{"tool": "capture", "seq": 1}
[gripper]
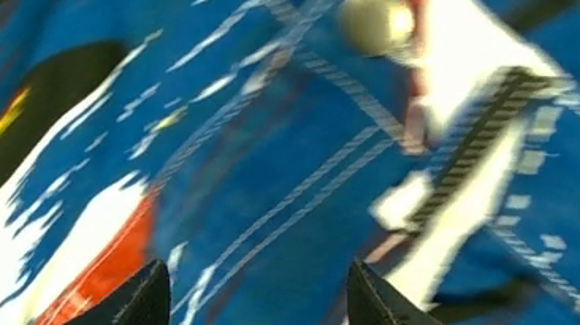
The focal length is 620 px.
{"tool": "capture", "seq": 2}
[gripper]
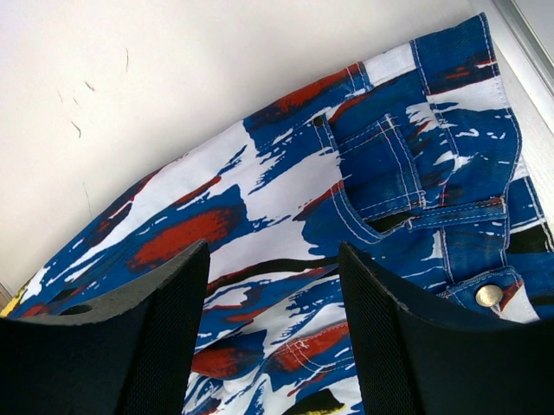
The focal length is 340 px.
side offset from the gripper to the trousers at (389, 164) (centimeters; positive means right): +6.9
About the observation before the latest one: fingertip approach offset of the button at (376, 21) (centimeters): 5.7
